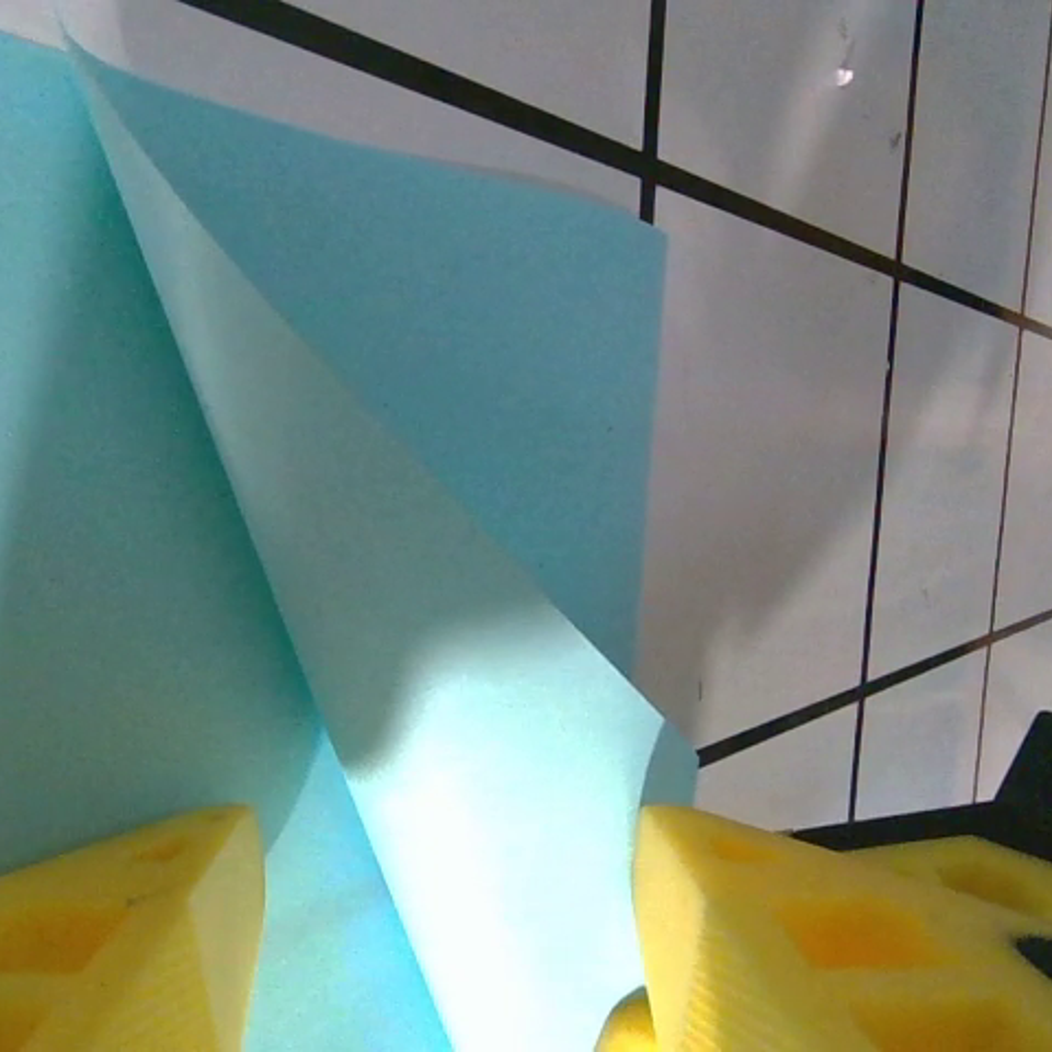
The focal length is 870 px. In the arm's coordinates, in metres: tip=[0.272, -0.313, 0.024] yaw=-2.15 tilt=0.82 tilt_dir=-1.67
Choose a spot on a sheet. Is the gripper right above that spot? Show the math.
Sheet: pixel (456, 726)
Where the gripper would land: (414, 832)
Gap right in the image: about 0.002 m
Gap up in the image: about 0.013 m
Image right, in the arm's axes = (cos(yaw), sin(yaw)) = (cos(-2.15), sin(-2.15)) = (-0.547, -0.837)
Image up, in the arm's axes = (-sin(yaw), cos(yaw)) = (0.837, -0.547)
Move = gap right * image right + gap up * image up = 0.002 * (-0.547, -0.837) + 0.013 * (0.837, -0.547) = (0.010, -0.009) m
Goal = tip + move = (0.272, -0.313) + (0.010, -0.009) = (0.282, -0.322) m
Distance to move = sqrt(0.010^2 + (-0.009)^2) = 0.013 m
Lined up (within 0.02 m)? 0.013 < 0.02, so yes
